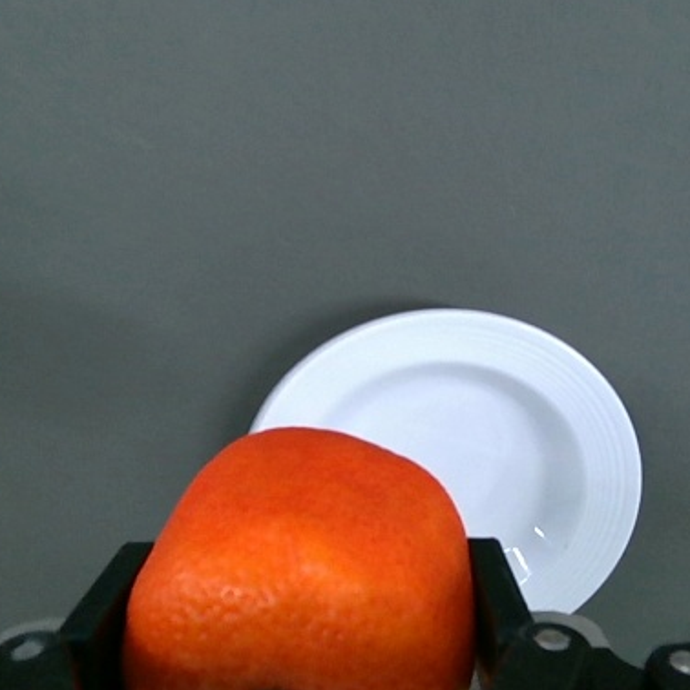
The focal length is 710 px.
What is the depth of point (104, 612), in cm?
12.5
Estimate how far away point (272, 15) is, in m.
0.35
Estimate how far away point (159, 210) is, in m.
0.38
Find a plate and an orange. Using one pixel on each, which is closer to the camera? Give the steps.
Plate: pixel (471, 393), depth ≈ 39.7 cm
Orange: pixel (302, 612), depth ≈ 11.5 cm
Depths: 11.5 < 39.7
Answer: orange
